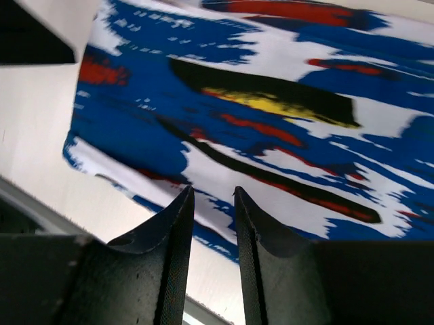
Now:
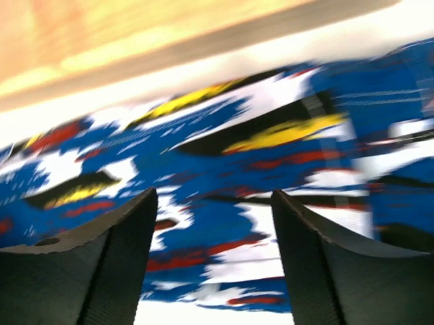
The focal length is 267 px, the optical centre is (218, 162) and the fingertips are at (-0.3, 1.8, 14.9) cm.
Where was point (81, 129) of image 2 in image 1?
[358, 26]
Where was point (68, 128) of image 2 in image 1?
[331, 11]
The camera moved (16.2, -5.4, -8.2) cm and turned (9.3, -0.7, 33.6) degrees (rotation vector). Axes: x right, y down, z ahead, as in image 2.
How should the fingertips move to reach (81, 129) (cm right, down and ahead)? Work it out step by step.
In image 1: (358, 26)
Lens distortion: small
Corrected for the turn = (358, 26) rotated by (-9.3, 0.7, -33.6) degrees = (271, 25)
Parallax in x = 271 - 81 = 190 px
Pixels from centre = 271 - 218 = 53 px
Depth = (focal length * move right - pixels from centre * move ahead) / parallax = (267 * 16.2 - 53 * (-8.2)) / 190 = (4325.4 - (-434.6)) / 190 = 4760 / 190 = 25.1 cm
Right of the camera = (x - centre x) * depth / focal length = (81 - 218) * 25.1 / 267 = -12.9 cm
Down from the camera = (y - centre y) * depth / focal length = (129 - 162) * 25.1 / 267 = -3.1 cm
From the fingertips = (right, down, depth) - fingertips = (-12.9, -3.1, 25.1) - (-0.3, 1.8, 14.9) = (-12.6, -4.9, 10.2) cm
If I closed now, would that point be between the fingertips? no
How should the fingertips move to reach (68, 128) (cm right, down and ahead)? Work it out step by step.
In image 1: (331, 11)
Lens distortion: small
Corrected for the turn = (331, 11) rotated by (-9.3, 0.7, -33.6) degrees = (242, 28)
Parallax in x = 242 - 68 = 174 px
Pixels from centre = 242 - 218 = 24 px
Depth = (focal length * move right - pixels from centre * move ahead) / parallax = (267 * 16.2 - 24 * (-8.2)) / 174 = (4325.4 - (-196.8)) / 174 = 4522.2 / 174 = 26.0 cm
Right of the camera = (x - centre x) * depth / focal length = (68 - 218) * 26.0 / 267 = -14.6 cm
Down from the camera = (y - centre y) * depth / focal length = (128 - 162) * 26.0 / 267 = -3.3 cm
From the fingertips = (right, down, depth) - fingertips = (-14.6, -3.3, 26.0) - (-0.3, 1.8, 14.9) = (-14.3, -5.1, 11.1) cm
If I closed now, would that point be between the fingertips? no
